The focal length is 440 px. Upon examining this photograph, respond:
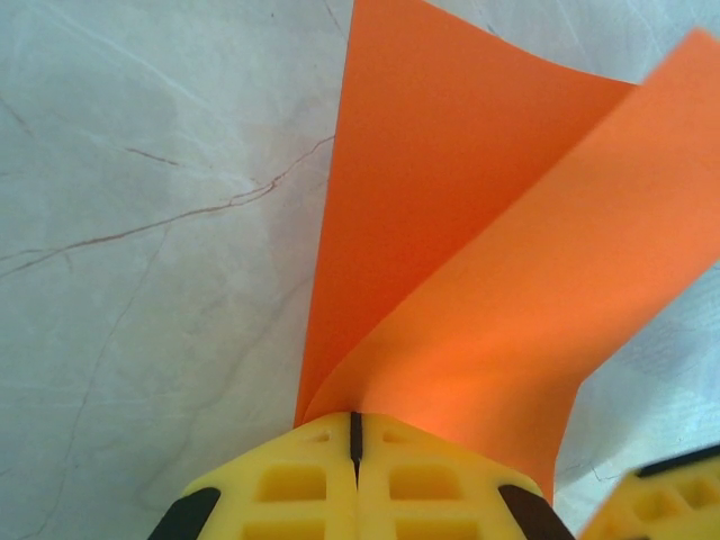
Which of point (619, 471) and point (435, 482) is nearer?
point (435, 482)

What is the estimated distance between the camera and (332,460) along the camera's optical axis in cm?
6.9

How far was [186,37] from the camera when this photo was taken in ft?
0.20

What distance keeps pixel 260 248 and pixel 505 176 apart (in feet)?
0.19

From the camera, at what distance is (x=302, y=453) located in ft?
0.23

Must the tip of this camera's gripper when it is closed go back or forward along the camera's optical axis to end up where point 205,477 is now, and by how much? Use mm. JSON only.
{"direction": "back", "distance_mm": 28}

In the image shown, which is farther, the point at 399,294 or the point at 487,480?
the point at 399,294

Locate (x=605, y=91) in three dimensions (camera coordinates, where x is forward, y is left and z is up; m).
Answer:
(0.111, -0.064, 0.046)

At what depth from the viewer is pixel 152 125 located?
0.205 feet

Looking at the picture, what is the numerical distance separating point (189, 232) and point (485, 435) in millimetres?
94

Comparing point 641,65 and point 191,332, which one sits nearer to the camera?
point 191,332

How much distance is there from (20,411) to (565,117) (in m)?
0.12

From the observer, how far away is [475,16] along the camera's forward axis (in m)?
0.09

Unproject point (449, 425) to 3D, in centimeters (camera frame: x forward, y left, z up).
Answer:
(11.0, -2.4, -3.9)

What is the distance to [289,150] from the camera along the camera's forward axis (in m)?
0.07

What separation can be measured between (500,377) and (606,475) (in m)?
0.10

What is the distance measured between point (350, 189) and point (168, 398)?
0.05 meters

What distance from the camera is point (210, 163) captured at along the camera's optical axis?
0.223 feet

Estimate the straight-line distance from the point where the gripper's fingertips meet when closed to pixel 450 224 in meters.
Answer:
0.05

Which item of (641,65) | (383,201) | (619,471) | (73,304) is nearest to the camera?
(73,304)

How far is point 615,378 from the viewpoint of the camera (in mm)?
156

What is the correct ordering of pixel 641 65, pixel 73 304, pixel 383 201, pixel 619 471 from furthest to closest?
1. pixel 619 471
2. pixel 641 65
3. pixel 383 201
4. pixel 73 304

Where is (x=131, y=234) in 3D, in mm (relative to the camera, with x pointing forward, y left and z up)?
(64, 33, 5)

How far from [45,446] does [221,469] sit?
26mm

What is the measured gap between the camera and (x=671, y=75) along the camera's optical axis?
0.411 ft

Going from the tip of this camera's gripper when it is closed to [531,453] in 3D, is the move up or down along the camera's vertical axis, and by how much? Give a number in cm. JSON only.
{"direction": "down", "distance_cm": 2.1}

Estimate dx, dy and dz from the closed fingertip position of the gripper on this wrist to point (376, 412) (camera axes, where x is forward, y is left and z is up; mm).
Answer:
(3, -4, 5)
